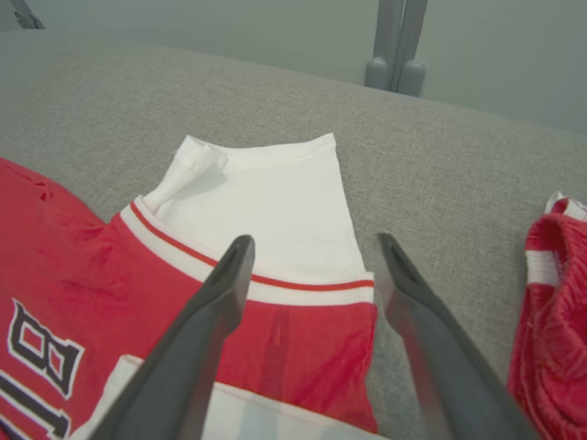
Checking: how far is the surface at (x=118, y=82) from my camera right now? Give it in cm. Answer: around 29.4 centimeters
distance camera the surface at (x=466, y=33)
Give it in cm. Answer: around 42.8 centimeters
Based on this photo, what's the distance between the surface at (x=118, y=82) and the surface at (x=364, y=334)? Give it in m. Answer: around 0.318 meters
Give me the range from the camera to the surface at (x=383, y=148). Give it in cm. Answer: around 21.5 centimeters
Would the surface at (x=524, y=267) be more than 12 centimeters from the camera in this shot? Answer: yep
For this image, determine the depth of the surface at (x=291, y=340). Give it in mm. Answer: around 143 millimeters
